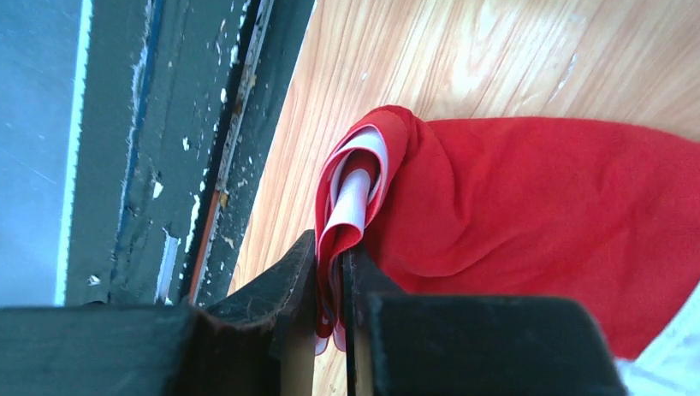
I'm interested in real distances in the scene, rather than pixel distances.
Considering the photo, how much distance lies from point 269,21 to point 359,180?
0.134m

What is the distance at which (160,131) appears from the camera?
235 millimetres

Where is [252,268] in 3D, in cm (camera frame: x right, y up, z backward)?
(-6.0, -4.3, -22.5)

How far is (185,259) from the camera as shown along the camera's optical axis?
0.250 m

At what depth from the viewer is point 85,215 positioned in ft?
0.918

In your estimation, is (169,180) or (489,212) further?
(169,180)

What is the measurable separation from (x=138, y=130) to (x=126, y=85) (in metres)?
0.029

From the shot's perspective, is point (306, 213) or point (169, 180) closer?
point (306, 213)

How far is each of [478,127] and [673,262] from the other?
8.4 cm

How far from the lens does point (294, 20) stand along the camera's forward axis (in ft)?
0.675

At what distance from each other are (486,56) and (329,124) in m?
0.079

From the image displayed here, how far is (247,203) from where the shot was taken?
0.244 m

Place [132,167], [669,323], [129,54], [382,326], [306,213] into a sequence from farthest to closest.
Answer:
[132,167], [129,54], [306,213], [669,323], [382,326]

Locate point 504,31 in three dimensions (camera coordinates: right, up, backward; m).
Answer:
(0.063, 0.068, -0.148)

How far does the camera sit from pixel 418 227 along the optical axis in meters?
0.158

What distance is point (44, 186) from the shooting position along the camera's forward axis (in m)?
0.295

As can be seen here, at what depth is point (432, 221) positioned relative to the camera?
157mm

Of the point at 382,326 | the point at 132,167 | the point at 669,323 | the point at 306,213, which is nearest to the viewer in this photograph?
the point at 382,326

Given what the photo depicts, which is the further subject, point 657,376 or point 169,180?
point 169,180

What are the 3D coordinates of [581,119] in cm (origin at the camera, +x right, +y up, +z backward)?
(9.0, 3.1, -14.2)

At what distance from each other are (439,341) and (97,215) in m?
0.314

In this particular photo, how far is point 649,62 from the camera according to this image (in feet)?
0.432
